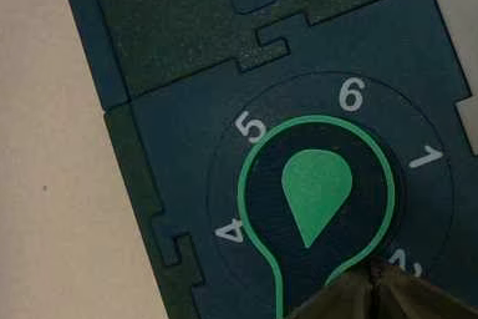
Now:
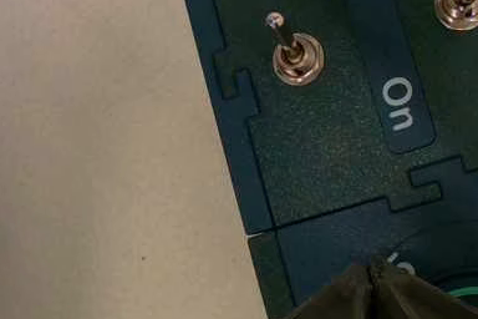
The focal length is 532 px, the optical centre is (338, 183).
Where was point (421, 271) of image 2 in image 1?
[273, 129]
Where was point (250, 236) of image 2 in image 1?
[107, 114]
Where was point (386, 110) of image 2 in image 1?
out of view
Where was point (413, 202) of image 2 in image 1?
[261, 60]
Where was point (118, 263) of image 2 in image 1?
[20, 195]
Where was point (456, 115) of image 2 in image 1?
out of view
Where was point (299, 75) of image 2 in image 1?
out of view
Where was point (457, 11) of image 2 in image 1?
out of view
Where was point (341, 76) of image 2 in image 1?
out of view
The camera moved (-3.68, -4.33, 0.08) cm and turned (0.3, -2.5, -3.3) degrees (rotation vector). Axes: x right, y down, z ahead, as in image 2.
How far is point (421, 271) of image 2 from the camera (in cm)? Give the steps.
Match in image 1: (273, 129)
Lens distortion: small
Without the rotation = (273, 129) rotated by (-0.3, 2.5, 3.3) degrees = (300, 129)
Disparity in y = 129 − 271 = -142 px
Pixels from centre = 129 − 183 = -54 px
Depth = (focal length × move down − pixels from centre × move ahead) ÷ disparity = (532 × (-4.33) − (-54) × 0.08) ÷ (-142) = (-2303.56 − (-4.32)) ÷ (-142) = -2299.24 ÷ (-142) = 16.2 cm
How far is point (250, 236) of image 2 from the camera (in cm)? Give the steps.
Match in image 1: (107, 114)
Lens distortion: small
Without the rotation = (107, 114) rotated by (-0.3, 2.5, 3.3) degrees = (138, 106)
Disparity in y = 106 − 236 = -130 px
Pixels from centre = 106 − 183 = -77 px
Depth = (focal length × move down − pixels from centre × move ahead) ÷ disparity = (532 × (-4.33) − (-77) × 0.08) ÷ (-130) = (-2303.56 − (-6.16)) ÷ (-130) = -2297.4 ÷ (-130) = 17.7 cm
